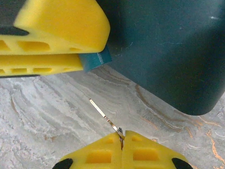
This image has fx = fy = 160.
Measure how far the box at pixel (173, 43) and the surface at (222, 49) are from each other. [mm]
18 millimeters

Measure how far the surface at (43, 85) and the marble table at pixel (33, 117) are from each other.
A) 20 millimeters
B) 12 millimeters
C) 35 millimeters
C

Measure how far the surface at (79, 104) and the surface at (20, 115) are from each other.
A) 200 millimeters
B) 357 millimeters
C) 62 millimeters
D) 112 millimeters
C

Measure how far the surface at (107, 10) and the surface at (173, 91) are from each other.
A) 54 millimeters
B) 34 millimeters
A

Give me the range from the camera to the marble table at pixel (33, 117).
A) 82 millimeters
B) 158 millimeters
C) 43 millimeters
B

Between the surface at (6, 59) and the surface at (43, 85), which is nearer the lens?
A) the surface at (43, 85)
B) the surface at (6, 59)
B

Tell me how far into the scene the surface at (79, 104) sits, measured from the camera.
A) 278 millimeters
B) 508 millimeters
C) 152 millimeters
C

